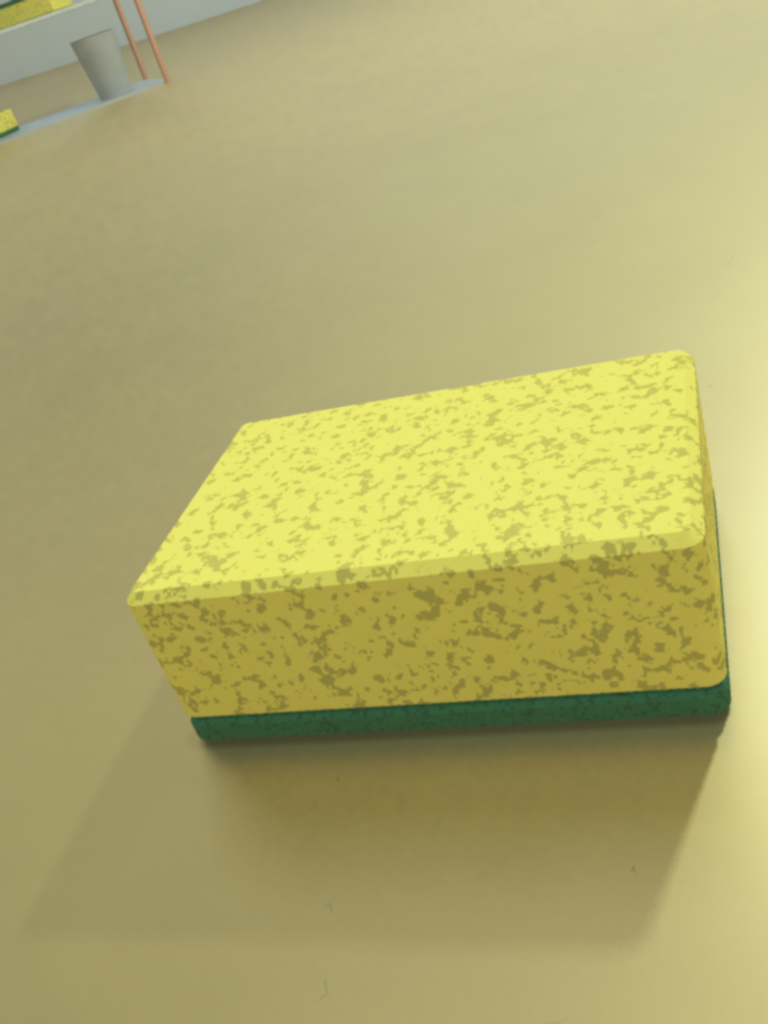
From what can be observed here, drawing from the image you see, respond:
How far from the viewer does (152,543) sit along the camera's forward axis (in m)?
0.30

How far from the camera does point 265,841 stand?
190 millimetres

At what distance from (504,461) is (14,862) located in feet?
0.42

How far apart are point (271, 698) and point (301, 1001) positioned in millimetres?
62

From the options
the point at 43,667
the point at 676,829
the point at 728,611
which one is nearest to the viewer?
the point at 676,829

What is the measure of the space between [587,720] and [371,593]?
0.05m

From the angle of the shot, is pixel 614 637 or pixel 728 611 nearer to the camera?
pixel 614 637

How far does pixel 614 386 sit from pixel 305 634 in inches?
3.30

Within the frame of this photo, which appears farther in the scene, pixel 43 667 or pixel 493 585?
pixel 43 667

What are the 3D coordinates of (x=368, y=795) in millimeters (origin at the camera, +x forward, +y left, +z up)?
(192, 3, -54)

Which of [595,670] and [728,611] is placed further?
[728,611]

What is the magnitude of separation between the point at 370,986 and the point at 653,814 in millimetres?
54

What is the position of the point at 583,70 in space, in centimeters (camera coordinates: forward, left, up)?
(72.6, -14.4, 31.9)

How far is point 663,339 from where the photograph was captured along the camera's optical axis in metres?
0.32

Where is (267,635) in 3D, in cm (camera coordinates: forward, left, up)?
(19.6, 2.3, -2.4)

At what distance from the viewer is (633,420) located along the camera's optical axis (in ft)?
0.65

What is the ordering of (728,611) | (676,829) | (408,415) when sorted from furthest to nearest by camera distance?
(408,415)
(728,611)
(676,829)

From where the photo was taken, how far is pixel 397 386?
350 millimetres

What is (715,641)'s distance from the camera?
174 mm

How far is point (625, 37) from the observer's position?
30.99 inches

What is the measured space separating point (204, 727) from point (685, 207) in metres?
0.31

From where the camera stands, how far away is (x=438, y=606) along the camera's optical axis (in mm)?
182

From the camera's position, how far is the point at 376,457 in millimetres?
218
